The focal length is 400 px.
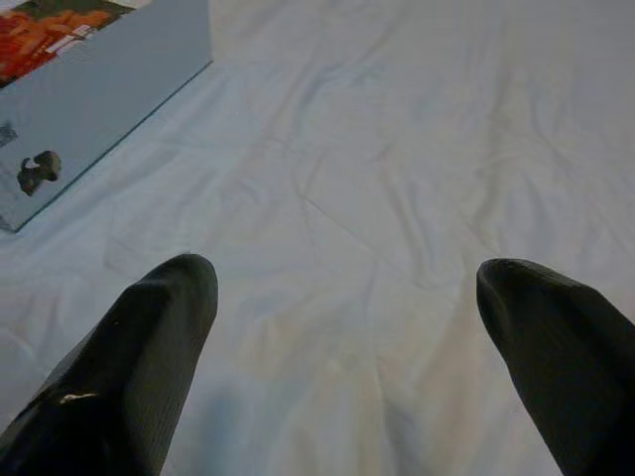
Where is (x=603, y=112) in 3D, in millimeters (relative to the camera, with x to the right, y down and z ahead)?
(271, -116, 376)

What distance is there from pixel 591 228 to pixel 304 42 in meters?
0.278

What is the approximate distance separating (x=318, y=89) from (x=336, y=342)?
0.209 m

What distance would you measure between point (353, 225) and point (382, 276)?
3.7 centimetres

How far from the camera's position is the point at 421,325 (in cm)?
21.2

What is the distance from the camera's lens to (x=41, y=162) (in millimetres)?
210

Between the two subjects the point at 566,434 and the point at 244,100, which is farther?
the point at 244,100

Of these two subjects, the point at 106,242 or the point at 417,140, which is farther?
the point at 417,140

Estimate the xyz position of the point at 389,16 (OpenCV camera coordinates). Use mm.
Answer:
(78, -233, 424)

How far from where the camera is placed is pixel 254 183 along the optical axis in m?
0.252

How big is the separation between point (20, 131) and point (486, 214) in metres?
0.269

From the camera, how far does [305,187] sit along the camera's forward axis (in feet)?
0.838

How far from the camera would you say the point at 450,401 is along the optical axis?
0.632 ft

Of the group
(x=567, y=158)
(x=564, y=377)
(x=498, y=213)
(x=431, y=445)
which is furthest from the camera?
(x=567, y=158)

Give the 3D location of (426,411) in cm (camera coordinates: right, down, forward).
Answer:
(5.2, 8.3, 18.9)

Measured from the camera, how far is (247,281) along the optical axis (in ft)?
0.697

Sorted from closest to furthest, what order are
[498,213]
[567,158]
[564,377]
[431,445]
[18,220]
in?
[564,377] → [431,445] → [18,220] → [498,213] → [567,158]

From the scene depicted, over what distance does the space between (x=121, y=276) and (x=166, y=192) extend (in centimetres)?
5.7

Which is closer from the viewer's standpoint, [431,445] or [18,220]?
[431,445]

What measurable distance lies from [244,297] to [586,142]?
31.9cm

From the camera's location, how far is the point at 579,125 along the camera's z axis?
0.354 metres

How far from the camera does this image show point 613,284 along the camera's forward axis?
25.0 centimetres

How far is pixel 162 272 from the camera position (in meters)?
0.084
